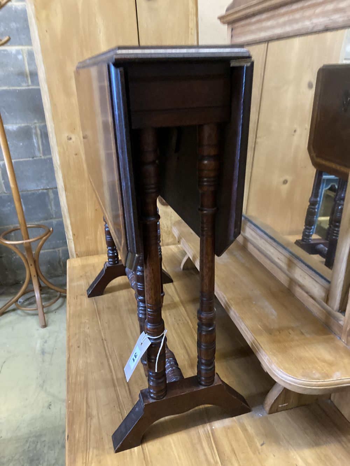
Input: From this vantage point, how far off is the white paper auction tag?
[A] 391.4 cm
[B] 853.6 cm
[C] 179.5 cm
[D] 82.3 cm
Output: D
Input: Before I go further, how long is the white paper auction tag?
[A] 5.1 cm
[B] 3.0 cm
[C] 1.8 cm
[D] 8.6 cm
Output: D
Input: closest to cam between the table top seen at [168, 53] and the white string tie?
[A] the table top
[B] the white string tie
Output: A
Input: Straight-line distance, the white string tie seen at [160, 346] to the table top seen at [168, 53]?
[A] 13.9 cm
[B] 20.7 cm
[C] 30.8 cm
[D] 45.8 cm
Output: D
